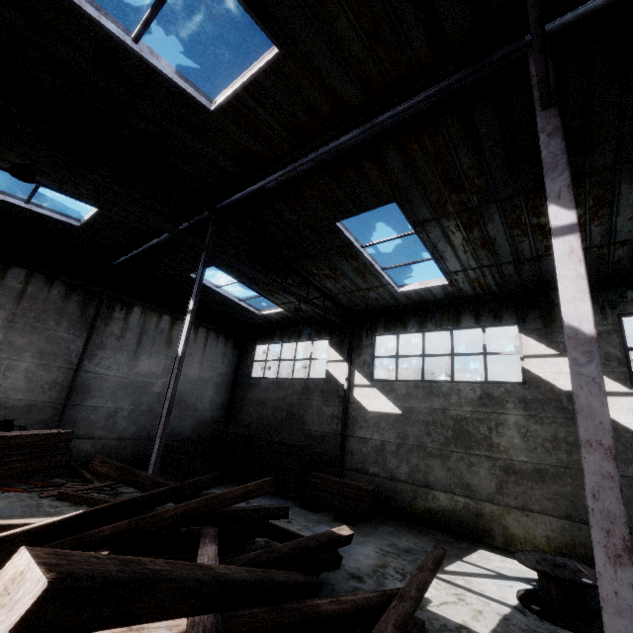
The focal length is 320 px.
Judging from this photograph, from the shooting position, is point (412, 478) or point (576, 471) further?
point (412, 478)

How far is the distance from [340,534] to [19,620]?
19.2 ft

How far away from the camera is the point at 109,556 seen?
1740 millimetres

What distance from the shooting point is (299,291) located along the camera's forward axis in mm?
13820

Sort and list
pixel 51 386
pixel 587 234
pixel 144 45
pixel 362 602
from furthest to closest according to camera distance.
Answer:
pixel 51 386 > pixel 587 234 > pixel 144 45 > pixel 362 602

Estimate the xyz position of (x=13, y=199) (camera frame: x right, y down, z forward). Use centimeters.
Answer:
(-938, -363, 980)

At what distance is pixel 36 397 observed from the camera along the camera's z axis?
1202cm

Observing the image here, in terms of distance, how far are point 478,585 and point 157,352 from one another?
1500cm

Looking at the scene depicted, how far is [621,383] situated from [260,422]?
14.5 meters

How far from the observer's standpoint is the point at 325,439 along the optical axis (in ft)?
46.0

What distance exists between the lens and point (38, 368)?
39.9 ft

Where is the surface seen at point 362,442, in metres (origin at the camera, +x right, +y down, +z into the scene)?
(1.88, 5.15, 12.91)

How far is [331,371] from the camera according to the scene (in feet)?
49.1

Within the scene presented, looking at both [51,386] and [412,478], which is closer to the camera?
[412,478]

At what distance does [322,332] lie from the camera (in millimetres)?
16031

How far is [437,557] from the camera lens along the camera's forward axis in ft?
18.3

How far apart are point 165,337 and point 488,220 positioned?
49.0ft

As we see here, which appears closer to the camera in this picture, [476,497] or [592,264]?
[592,264]

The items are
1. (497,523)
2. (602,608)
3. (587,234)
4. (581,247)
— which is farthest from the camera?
(497,523)

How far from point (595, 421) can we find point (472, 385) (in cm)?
867

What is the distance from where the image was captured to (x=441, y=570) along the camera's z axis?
741cm

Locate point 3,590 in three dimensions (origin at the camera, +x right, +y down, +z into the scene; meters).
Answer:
(-1.27, 1.11, 1.28)

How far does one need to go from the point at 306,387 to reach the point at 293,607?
38.5 feet
